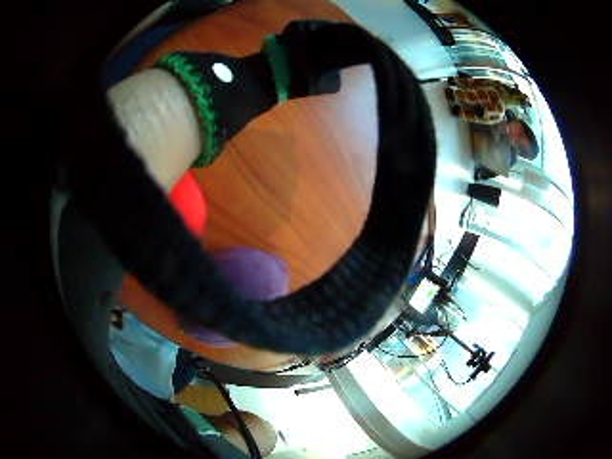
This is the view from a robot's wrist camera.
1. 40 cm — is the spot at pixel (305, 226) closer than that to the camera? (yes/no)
yes
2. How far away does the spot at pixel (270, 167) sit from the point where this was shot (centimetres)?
14.8 cm
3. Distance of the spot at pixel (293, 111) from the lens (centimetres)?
13.7 cm
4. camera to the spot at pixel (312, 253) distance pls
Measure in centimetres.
20.6 cm
